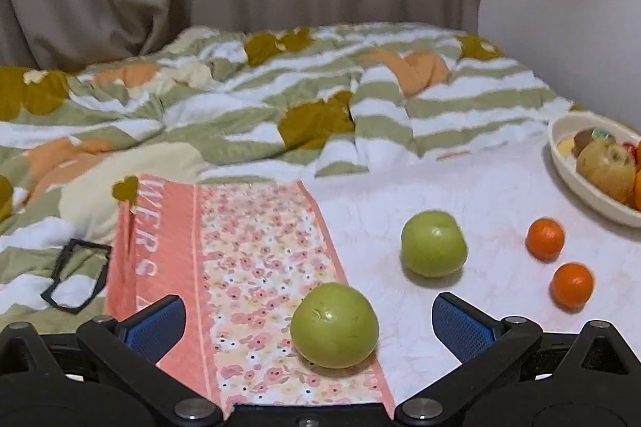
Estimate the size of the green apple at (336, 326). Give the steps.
Real size ≈ 5.2 cm
Endpoints: (310, 361), (361, 293)
Size in pixels = √((361 − 310)² + (361 − 293)²) = 85 px
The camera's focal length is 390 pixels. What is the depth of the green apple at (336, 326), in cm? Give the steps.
Distance from the camera = focal length × real size ÷ size in pixels = 390 × 5.2 ÷ 85 = 23.9 cm
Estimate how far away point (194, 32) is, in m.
1.147
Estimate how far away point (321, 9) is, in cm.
130.3
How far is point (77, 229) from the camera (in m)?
0.581
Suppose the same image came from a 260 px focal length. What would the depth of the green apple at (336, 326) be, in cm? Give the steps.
Distance from the camera = focal length × real size ÷ size in pixels = 260 × 5.2 ÷ 85 = 15.9 cm
